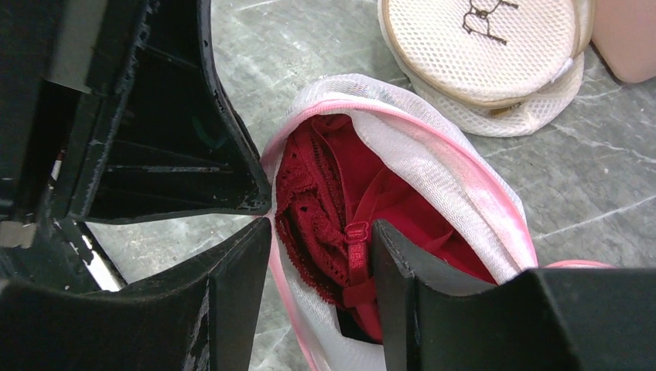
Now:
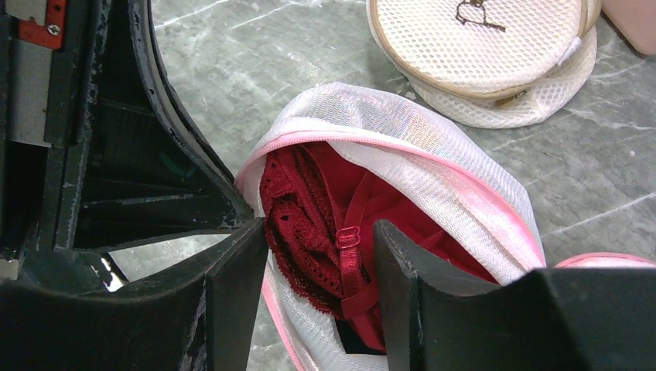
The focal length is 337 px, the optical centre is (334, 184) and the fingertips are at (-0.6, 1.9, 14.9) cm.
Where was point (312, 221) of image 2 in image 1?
[328, 214]
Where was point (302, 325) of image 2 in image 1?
[311, 314]
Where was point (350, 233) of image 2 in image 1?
[358, 228]
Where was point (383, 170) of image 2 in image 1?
[398, 163]
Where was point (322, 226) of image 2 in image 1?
[336, 220]
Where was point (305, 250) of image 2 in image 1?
[319, 243]
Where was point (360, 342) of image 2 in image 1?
[361, 331]
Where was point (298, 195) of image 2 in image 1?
[318, 188]
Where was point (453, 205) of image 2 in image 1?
[466, 204]
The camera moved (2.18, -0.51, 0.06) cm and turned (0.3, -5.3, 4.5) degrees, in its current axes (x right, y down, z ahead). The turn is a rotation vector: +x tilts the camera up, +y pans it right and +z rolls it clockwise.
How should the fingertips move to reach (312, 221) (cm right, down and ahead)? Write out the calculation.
Match in image 1: (328, 214)
Lens distortion: small
Corrected for the turn = (328, 214) rotated by (-0.3, 5.3, -4.5) degrees = (362, 215)
Disparity in x = 362 - 312 = 50 px
Pixels from centre = 362 - 334 = 28 px
Depth = (focal length * move right - pixels from centre * move ahead) / disparity = (337 * 2.18 - 28 * 0.06) / 50 = (734.66 - 1.68) / 50 = 732.98 / 50 = 14.7 cm
Right of the camera = (x - centre x) * depth / focal length = (312 - 334) * 14.7 / 337 = -1.0 cm
Down from the camera = (y - centre y) * depth / focal length = (221 - 184) * 14.7 / 337 = 1.6 cm
From the fingertips = (right, down, depth) - fingertips = (-1.0, 1.6, 14.7) - (-0.6, 1.9, 14.9) = (-0.4, -0.3, -0.2) cm
Between the fingers? yes
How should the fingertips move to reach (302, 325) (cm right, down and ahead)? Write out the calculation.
Match in image 1: (311, 314)
Lens distortion: small
Corrected for the turn = (311, 314) rotated by (-0.3, 5.3, -4.5) degrees = (353, 316)
Disparity in x = 353 - 302 = 51 px
Pixels from centre = 353 - 334 = 19 px
Depth = (focal length * move right - pixels from centre * move ahead) / disparity = (337 * 2.18 - 19 * 0.06) / 51 = (734.66 - 1.14) / 51 = 733.52 / 51 = 14.4 cm
Right of the camera = (x - centre x) * depth / focal length = (302 - 334) * 14.4 / 337 = -1.4 cm
Down from the camera = (y - centre y) * depth / focal length = (325 - 184) * 14.4 / 337 = 6.0 cm
From the fingertips = (right, down, depth) - fingertips = (-1.4, 6.0, 14.4) - (-0.6, 1.9, 14.9) = (-0.8, 4.1, -0.5) cm
Between the fingers? no
